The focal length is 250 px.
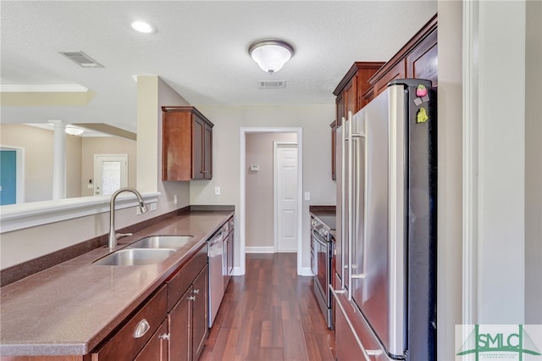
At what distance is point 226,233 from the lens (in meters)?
2.93

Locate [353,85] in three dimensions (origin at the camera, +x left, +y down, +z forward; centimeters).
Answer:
(-76, -88, 227)

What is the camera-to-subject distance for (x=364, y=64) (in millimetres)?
2188

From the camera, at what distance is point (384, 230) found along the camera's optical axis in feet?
3.32

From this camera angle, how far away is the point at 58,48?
2041mm

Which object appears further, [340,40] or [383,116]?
[340,40]

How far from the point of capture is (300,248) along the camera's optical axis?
361 cm

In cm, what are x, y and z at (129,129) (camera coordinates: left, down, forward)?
(329, -119, 574)

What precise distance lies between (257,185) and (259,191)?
0.45ft

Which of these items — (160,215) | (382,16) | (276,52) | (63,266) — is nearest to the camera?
(63,266)

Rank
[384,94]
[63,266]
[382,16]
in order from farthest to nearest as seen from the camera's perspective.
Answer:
1. [382,16]
2. [63,266]
3. [384,94]

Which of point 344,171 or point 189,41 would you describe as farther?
point 189,41

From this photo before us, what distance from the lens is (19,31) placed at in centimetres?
180

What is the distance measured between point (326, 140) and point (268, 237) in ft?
7.33

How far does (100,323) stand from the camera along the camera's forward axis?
0.80 meters

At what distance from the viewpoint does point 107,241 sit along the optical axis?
1.79 metres

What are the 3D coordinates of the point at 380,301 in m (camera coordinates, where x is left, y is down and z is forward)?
(-0.46, 0.51, 1.04)

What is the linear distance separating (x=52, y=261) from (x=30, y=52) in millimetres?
1918

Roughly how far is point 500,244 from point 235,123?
3.34 m

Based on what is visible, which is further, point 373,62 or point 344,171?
point 373,62

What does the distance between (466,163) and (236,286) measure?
3.03 meters

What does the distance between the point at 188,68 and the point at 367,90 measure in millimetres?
1709

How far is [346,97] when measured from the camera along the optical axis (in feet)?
8.05
